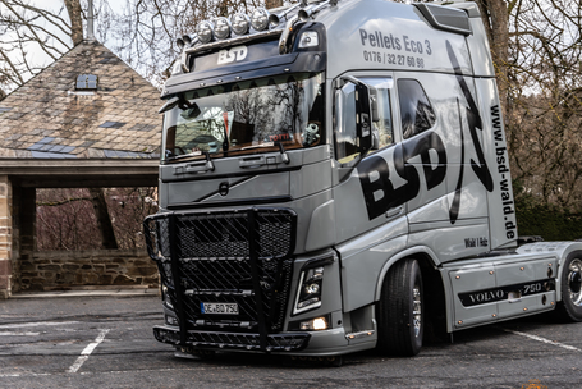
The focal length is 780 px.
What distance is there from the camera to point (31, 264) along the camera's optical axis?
1784 centimetres

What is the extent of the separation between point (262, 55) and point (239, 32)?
416mm

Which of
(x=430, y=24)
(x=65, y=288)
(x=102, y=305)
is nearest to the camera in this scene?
(x=430, y=24)

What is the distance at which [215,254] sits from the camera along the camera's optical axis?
7.24 m

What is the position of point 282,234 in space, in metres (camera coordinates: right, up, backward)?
(-0.08, -0.35, -6.88)

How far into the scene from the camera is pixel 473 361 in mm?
7378

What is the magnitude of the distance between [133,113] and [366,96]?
406 inches

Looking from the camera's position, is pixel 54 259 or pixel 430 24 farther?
pixel 54 259

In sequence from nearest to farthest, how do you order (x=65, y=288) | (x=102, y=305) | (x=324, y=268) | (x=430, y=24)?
(x=324, y=268) < (x=430, y=24) < (x=102, y=305) < (x=65, y=288)

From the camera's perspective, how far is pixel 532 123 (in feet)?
51.9

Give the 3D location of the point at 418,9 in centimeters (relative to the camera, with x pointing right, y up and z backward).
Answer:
(136, 196, -832)

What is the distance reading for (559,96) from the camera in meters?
15.4

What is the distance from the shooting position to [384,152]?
7355 millimetres

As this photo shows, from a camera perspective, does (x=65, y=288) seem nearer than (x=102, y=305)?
No

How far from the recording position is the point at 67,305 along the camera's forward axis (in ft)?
46.9

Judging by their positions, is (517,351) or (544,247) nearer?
(517,351)

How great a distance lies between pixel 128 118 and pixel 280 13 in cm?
905

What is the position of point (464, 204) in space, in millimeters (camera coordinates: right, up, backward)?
(1818, -99, -8252)

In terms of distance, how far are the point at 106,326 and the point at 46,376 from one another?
3.98 metres

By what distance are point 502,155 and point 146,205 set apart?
18976mm

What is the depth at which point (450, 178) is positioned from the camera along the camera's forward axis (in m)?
8.06

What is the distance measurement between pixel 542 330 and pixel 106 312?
6.95 metres

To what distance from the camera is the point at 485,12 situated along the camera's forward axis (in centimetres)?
1672
